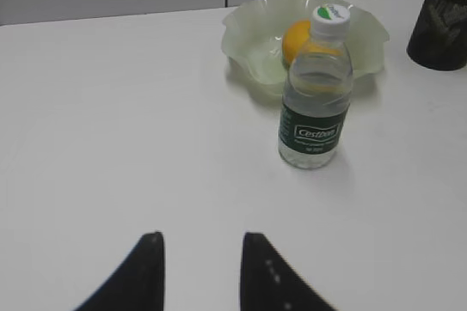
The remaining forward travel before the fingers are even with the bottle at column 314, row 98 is 283 mm.
